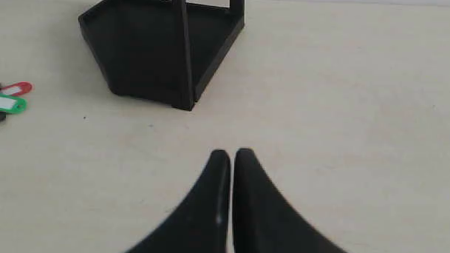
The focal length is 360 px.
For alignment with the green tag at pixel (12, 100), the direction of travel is left.
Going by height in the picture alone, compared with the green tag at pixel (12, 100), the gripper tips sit lower.
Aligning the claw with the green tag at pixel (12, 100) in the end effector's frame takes 247 mm to the left and 97 mm down.
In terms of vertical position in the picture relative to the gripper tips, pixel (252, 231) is further down.
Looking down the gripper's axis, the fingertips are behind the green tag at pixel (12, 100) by 282 mm.
